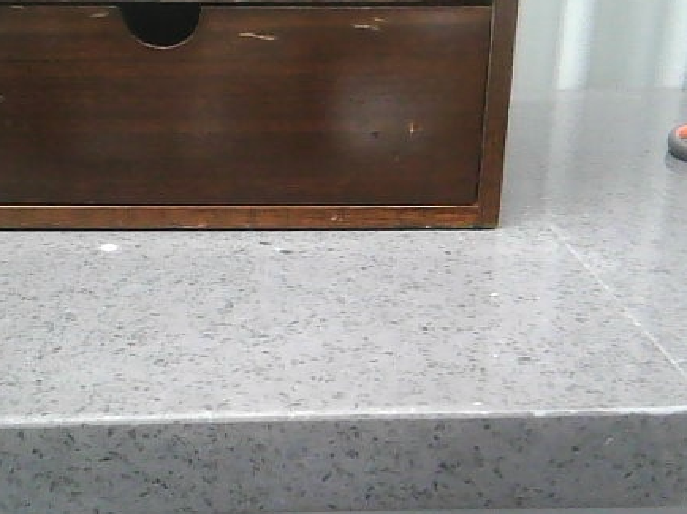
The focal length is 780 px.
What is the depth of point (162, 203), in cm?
41.3
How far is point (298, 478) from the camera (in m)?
0.266
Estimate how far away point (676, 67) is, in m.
0.863
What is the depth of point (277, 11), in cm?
37.8
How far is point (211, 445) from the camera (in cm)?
26.0
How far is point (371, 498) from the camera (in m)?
0.270
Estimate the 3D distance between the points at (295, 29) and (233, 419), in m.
0.214
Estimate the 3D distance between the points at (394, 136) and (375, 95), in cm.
2.3
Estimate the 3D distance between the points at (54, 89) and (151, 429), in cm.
21.8
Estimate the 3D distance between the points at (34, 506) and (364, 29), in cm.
26.3
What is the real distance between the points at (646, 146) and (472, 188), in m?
0.593
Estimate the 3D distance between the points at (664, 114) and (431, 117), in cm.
59.9
